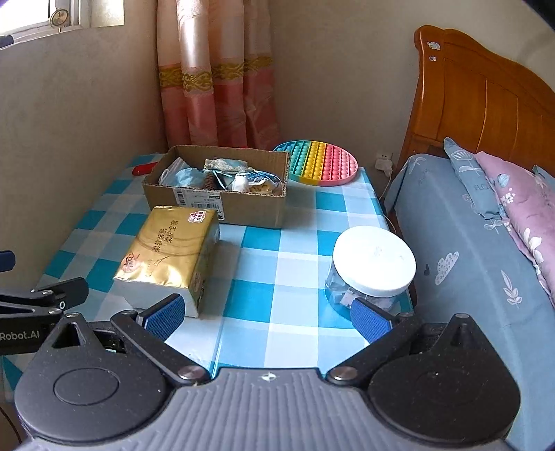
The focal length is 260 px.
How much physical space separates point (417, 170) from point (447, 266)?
1.463ft

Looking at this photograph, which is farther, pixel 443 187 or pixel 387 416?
pixel 443 187

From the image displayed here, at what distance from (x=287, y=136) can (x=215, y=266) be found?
1019mm

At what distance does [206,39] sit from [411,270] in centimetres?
61.2

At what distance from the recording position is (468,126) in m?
0.819

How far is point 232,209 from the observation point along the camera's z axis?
379 millimetres

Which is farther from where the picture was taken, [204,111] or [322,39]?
[322,39]

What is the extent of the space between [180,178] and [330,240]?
0.827 feet

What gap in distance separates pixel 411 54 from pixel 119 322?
1326mm

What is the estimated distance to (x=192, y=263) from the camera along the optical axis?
10.48 inches

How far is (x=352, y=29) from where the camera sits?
79.3 centimetres

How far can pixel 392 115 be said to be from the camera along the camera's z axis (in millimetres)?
1041

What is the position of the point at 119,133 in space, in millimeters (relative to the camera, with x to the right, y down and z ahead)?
(-346, -244, 488)

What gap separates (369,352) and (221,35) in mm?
718

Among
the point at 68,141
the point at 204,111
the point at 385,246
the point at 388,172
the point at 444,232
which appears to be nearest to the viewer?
the point at 385,246

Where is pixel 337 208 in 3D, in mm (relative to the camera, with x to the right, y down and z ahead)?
(122, -54, 449)

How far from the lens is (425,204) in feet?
2.680

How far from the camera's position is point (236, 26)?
496 mm

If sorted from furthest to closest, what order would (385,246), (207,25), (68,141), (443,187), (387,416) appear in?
(443,187), (207,25), (68,141), (385,246), (387,416)

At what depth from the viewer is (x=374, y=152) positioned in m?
1.194

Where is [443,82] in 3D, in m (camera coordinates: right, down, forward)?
(0.734, -0.659, 0.751)

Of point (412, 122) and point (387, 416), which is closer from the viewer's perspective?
point (387, 416)

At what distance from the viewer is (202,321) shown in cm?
28.0
